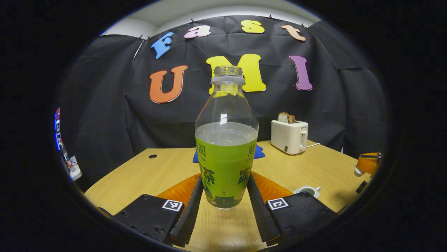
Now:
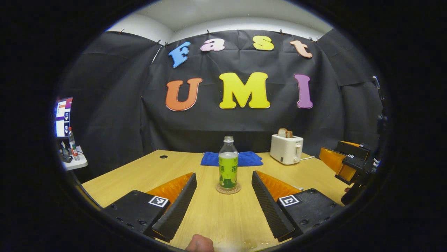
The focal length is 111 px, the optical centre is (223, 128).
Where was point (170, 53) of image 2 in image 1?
[152, 45]
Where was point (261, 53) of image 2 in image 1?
[251, 35]
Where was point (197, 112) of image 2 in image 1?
[184, 102]
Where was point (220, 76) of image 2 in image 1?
[207, 60]
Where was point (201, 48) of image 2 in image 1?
[185, 36]
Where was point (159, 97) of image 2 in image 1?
[142, 91]
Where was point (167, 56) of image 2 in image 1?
[149, 49]
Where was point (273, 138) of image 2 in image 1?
[274, 124]
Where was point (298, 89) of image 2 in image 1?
[295, 70]
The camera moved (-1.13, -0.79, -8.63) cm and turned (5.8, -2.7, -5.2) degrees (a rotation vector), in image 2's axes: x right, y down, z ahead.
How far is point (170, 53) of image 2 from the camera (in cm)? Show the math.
Match in image 1: (152, 45)
Lens distortion: too large to triangulate
Estimated depth: about 77.6 cm
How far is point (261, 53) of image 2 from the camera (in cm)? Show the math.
Match in image 1: (251, 35)
Lens distortion: too large to triangulate
Estimated depth: about 65.5 cm
